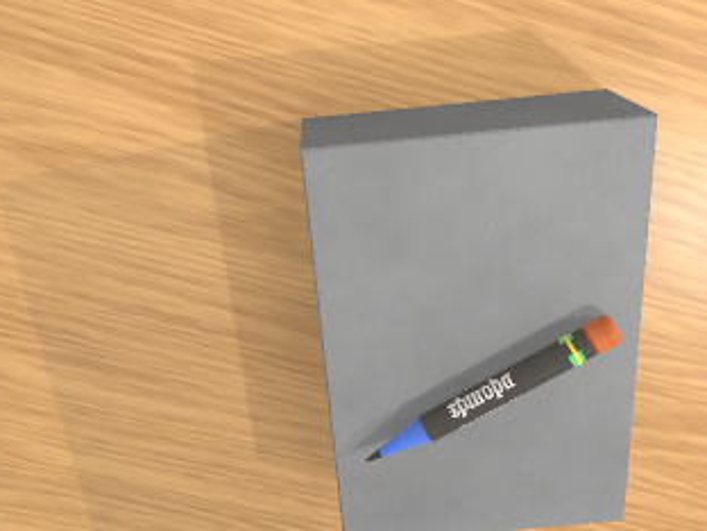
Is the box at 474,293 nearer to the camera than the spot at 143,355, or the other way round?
the box at 474,293
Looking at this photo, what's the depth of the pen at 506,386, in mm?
254 mm
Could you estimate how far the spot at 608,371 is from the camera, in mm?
265 mm
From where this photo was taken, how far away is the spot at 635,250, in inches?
9.8 in
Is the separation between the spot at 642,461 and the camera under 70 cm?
yes
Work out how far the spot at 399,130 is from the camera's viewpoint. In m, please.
0.244 m
